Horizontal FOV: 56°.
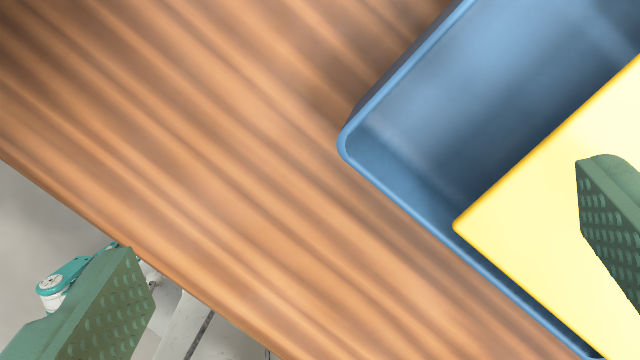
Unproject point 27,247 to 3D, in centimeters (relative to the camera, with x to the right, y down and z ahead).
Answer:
(-62.4, 14.4, 128.0)

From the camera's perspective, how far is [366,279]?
0.873ft

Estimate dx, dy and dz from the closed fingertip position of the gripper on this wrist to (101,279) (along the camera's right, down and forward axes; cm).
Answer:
(-5.9, 0.9, -1.0)

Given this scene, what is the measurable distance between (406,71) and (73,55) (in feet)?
0.429

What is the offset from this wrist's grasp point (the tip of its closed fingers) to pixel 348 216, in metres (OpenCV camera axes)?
(0.005, 0.001, 0.102)

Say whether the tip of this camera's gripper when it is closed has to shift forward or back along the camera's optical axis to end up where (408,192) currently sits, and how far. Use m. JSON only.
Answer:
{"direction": "forward", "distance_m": 0.067}

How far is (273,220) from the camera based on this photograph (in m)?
0.257

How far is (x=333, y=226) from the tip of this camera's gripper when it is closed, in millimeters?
105

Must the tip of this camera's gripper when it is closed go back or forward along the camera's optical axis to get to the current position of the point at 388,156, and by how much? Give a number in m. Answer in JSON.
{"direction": "forward", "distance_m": 0.077}

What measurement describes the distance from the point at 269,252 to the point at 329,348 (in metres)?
0.058

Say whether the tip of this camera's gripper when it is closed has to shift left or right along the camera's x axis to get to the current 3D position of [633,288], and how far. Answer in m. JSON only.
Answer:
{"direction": "right", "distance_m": 0.054}

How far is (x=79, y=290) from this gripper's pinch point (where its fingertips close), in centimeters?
6.5

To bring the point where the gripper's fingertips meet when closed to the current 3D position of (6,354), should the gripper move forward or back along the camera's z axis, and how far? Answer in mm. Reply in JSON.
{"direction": "back", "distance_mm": 32}

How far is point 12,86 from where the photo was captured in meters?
0.239

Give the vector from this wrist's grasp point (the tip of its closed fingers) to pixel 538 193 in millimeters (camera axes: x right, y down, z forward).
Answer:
(65, -10, 48)

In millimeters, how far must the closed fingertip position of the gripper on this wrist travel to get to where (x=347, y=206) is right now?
101

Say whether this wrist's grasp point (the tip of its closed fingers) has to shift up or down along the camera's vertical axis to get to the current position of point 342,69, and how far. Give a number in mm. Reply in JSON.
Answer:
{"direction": "up", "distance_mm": 57}

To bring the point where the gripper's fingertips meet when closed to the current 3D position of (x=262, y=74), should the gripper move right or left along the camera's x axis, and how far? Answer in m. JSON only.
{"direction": "left", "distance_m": 0.030}

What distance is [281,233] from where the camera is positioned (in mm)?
259

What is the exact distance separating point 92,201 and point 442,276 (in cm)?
15.5
